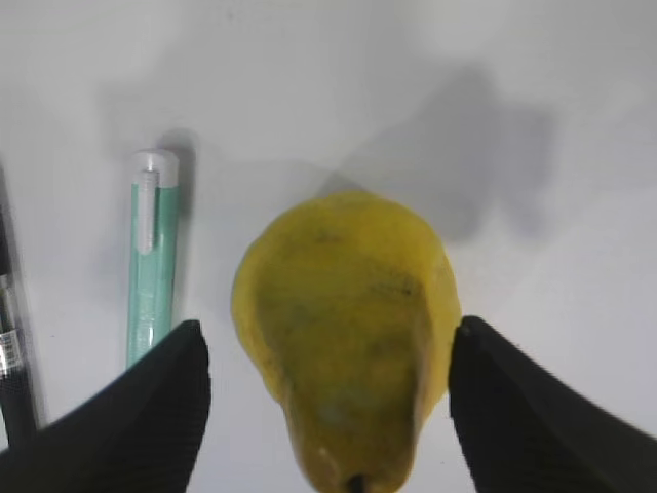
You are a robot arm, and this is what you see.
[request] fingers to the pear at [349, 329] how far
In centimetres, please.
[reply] 1.1 cm.
